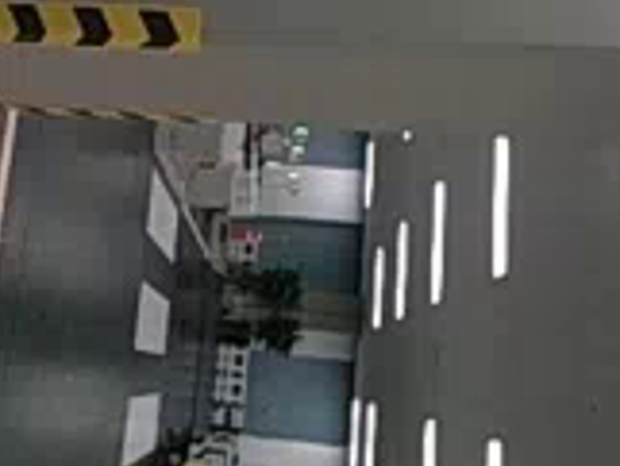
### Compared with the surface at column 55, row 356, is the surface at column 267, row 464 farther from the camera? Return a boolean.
True

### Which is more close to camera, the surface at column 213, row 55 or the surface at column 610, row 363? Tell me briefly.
I'd say the surface at column 213, row 55.

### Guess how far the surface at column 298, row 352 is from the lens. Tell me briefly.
I'd say 14.60 m.

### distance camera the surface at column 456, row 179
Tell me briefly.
Close to 8.72 m.

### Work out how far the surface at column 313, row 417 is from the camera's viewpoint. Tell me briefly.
Somewhere near 14.44 m.

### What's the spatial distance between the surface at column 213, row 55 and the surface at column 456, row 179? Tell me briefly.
Roughly 6.57 m.

